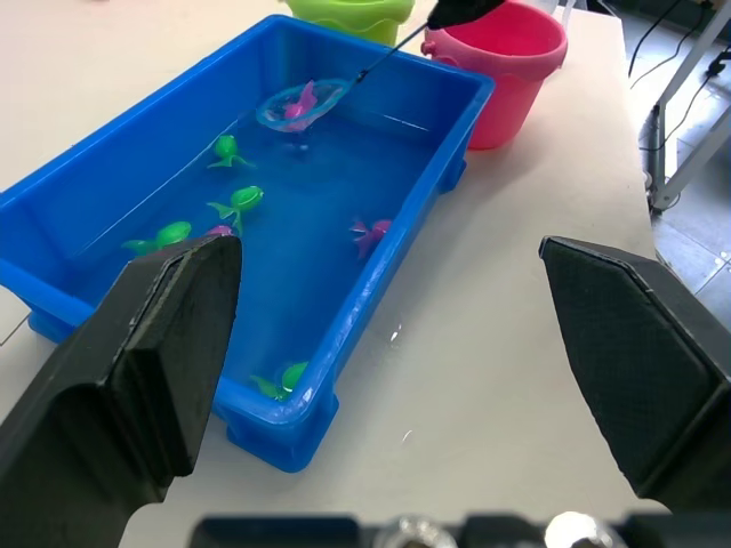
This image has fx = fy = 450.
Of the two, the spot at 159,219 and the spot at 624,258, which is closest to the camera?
The spot at 624,258 is in front.
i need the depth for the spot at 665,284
7.0cm from the camera.
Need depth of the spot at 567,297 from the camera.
Roughly 9.0cm.
